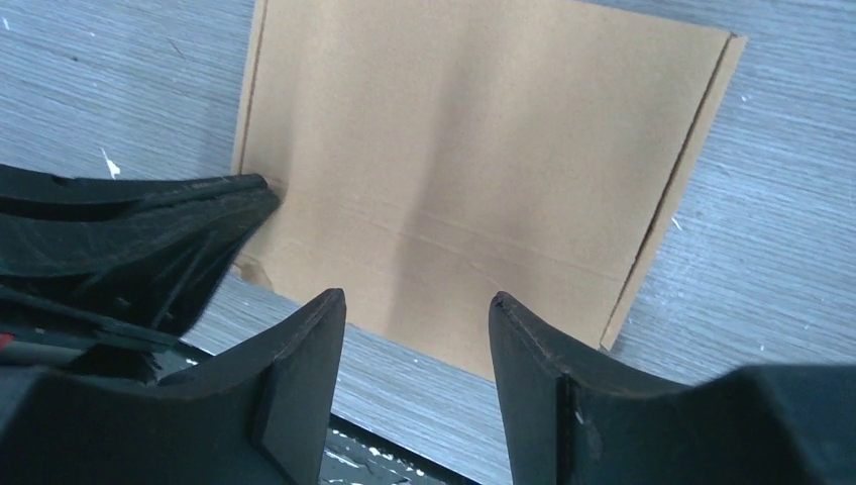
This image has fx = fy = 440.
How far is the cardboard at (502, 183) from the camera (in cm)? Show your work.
Real span: about 20.2 cm
Edges: (238, 130), (669, 217)
Apparent span = sqrt((669 - 238)^2 + (217 - 130)^2) = 440 px
Distance from the camera = focal length * real span / apparent span = 440 * 20.2 / 440 = 20.2 cm
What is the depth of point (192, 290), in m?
0.20
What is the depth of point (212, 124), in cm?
26.0
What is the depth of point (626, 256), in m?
0.18
